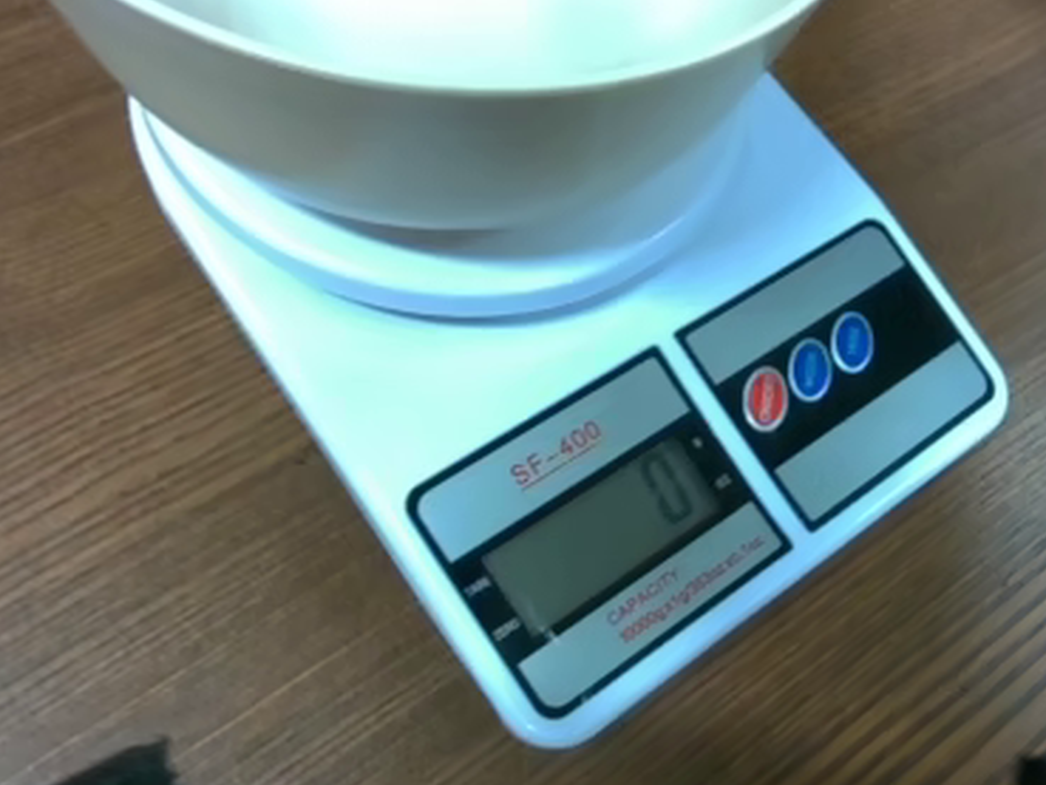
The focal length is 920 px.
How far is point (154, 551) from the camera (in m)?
0.199
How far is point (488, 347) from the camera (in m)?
0.202
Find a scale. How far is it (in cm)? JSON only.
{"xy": [633, 395], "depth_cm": 20.8}
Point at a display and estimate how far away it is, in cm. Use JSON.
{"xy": [647, 503], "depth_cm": 20.3}
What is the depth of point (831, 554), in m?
0.229
